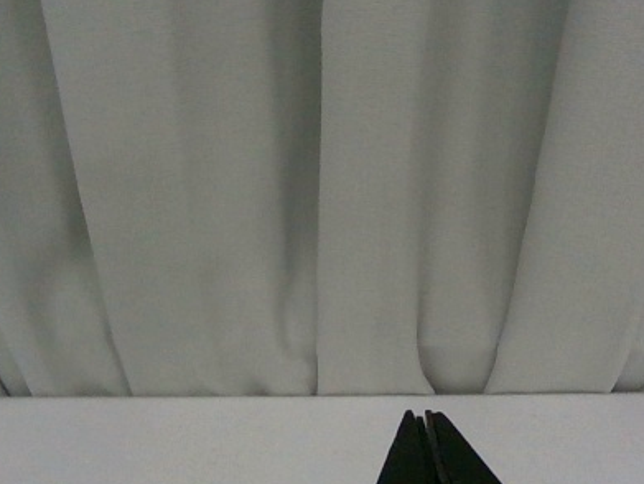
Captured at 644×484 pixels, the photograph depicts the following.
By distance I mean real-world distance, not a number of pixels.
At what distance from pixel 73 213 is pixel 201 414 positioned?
17.9 centimetres

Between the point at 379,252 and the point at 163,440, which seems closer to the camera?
the point at 379,252

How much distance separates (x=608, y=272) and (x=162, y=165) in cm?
27.7

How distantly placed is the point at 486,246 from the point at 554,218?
51 millimetres

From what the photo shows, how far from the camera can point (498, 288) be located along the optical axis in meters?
0.436

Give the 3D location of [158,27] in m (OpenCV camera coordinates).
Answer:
(-0.081, -0.107, 0.336)

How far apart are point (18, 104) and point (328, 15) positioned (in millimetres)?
190

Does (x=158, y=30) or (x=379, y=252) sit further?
(x=379, y=252)

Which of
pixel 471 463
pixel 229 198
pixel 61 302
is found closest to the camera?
pixel 471 463

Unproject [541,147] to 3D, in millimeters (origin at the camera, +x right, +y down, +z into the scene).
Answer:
(121, -52, 362)

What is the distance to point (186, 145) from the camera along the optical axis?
374 millimetres

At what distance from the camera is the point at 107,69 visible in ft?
1.145

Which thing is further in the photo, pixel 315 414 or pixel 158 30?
pixel 315 414

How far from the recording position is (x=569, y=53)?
32.8 cm

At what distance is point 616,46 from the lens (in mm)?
321

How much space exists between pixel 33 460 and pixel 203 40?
0.318m

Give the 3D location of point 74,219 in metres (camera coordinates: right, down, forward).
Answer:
(-0.159, -0.014, 0.430)

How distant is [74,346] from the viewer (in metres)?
0.489

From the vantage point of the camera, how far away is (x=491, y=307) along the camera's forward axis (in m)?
0.446

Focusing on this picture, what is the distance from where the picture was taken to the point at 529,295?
421 millimetres

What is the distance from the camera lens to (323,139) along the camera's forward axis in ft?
1.165

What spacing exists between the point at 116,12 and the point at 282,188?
0.131m

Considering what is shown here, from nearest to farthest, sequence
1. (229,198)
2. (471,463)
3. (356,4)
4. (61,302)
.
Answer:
1. (471,463)
2. (356,4)
3. (229,198)
4. (61,302)
